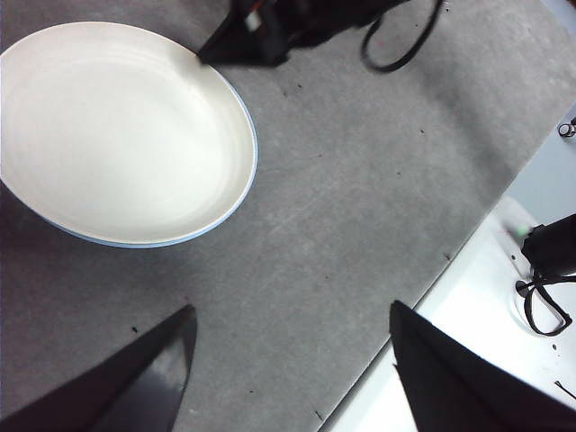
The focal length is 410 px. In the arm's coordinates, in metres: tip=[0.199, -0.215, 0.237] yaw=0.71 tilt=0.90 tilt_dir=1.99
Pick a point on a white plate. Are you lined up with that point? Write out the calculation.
White plate: at (116, 126)
Where the gripper would land if it went straight down: (196, 387)
Offset right in the picture ≈ -0.089 m
Offset up in the picture ≈ 0.185 m
Picture right, in the arm's axes = (cos(yaw), sin(yaw)) = (cos(0.71), sin(0.71)) = (0.758, 0.652)
Picture up, in the arm's axes = (-sin(yaw), cos(yaw)) = (-0.652, 0.758)
Move = offset right × picture right + offset up × picture up = -0.089 × (0.758, 0.652) + 0.185 × (-0.652, 0.758) = (-0.188, 0.082) m
Target = tip + move = (0.199, -0.215) + (-0.188, 0.082) = (0.011, -0.133) m
Distance to move = √((-0.188)² + 0.082²) = 0.205 m
Lined up (within 0.02 m)? 0.205 ≥ 0.02, so no
